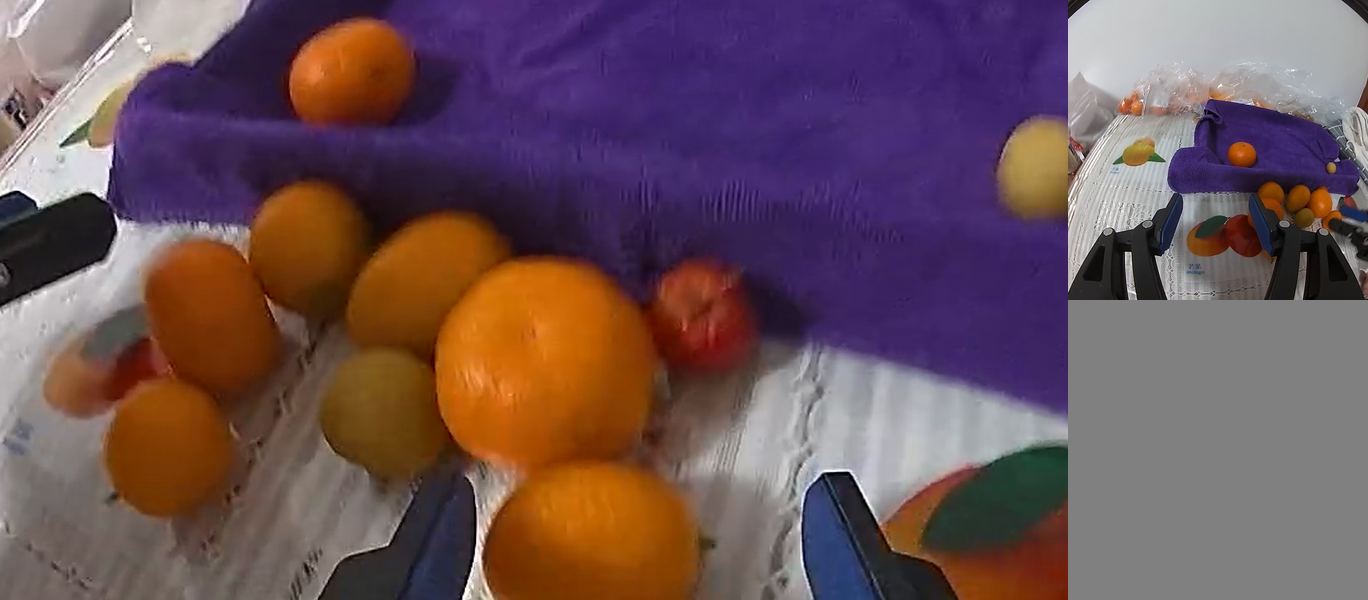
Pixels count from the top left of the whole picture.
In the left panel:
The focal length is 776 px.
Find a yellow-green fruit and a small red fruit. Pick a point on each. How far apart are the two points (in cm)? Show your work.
Yellow-green fruit: pixel (382, 413), depth ≈ 14.8 cm
Small red fruit: pixel (704, 312), depth ≈ 14.8 cm
Offset in the image plane ≈ 6.7 cm
Depth offset = 14.8 − 14.8 = 0.0 cm
Straight-line distance = √(offset in the image plane² + depth offset²) = √(6.7² + 0.0²) = 6.7 cm
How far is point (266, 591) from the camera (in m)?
0.145
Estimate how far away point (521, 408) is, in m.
0.131
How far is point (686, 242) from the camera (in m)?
0.155
